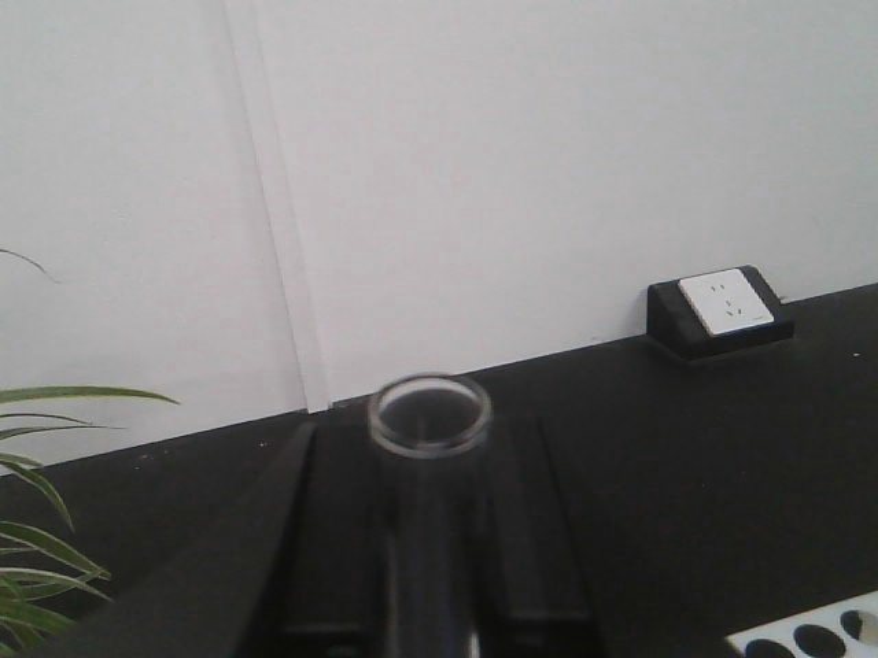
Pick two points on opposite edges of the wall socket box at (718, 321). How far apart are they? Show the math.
True span ≈ 10.8 cm
Edge pixels: (709, 272), (725, 352)
Span in the image = sqrt((725 - 709)^2 + (352 - 272)^2) = 82 px
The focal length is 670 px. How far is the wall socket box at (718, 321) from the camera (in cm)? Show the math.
Depth = focal length * true span / span in the image = 670 * 10.8 / 82 = 88.2 cm
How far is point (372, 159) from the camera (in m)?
0.72
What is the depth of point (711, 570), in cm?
51.5
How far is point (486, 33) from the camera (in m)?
0.71
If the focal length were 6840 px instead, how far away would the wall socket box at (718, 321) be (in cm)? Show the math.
Depth = focal length * true span / span in the image = 6840 * 10.8 / 82 = 900.9 cm
